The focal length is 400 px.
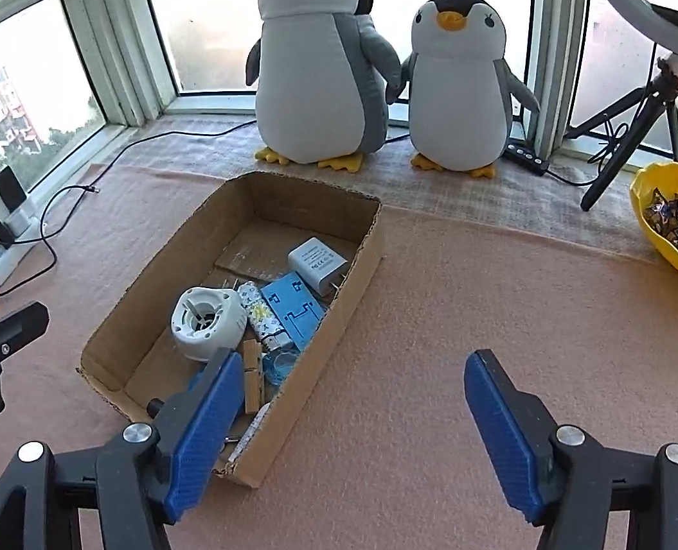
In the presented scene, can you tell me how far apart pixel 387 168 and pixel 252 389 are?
0.321m

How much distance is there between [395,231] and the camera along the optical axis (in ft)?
1.336

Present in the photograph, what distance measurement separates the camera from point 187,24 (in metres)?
0.559

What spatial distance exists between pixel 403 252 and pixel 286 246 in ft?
0.389

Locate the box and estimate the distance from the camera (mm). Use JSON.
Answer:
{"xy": [345, 294], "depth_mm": 303}

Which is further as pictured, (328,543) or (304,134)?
(304,134)

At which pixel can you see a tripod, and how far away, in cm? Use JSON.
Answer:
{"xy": [642, 122], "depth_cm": 31.2}

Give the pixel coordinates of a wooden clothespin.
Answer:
[253,377]

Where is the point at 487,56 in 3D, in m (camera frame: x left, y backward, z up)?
(-0.153, -0.347, 0.225)

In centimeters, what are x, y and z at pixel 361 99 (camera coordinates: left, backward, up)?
(-2.6, -43.8, 20.7)

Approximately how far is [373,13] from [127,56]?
46.3 centimetres

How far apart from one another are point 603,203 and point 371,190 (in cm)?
28.9

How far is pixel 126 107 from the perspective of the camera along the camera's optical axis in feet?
2.122

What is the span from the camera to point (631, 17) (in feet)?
0.747

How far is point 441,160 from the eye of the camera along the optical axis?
45.0 cm

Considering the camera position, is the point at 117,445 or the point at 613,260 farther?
the point at 613,260

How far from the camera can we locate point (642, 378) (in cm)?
26.0

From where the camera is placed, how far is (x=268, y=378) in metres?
0.306

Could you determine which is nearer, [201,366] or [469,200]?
[201,366]

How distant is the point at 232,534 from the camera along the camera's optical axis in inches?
9.27
